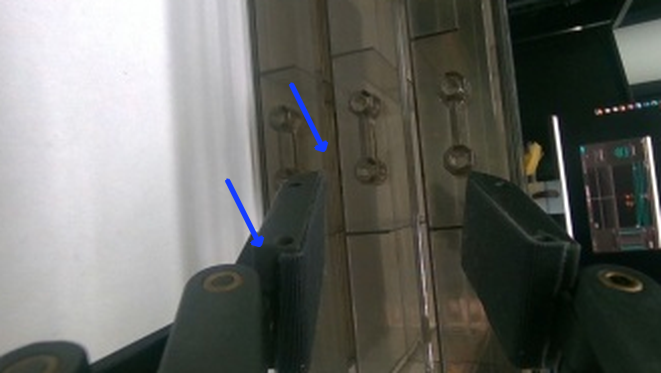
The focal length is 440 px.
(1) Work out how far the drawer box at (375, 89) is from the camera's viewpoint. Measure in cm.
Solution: Approx. 16.7 cm
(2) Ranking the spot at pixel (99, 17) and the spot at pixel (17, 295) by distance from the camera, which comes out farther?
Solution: The spot at pixel (99, 17)
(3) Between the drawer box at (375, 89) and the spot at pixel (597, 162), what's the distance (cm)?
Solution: Approx. 133.8 cm
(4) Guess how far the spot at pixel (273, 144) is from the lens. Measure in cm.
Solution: Approx. 18.4 cm
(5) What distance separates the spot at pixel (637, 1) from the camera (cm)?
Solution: Approx. 142.2 cm
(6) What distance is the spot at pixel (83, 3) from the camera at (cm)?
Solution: Approx. 12.2 cm
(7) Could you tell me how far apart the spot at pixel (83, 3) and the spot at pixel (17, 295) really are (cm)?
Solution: Approx. 7.8 cm
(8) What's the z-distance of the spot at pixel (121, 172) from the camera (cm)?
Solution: Approx. 12.9 cm
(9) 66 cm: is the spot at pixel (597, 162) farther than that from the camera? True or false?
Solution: True
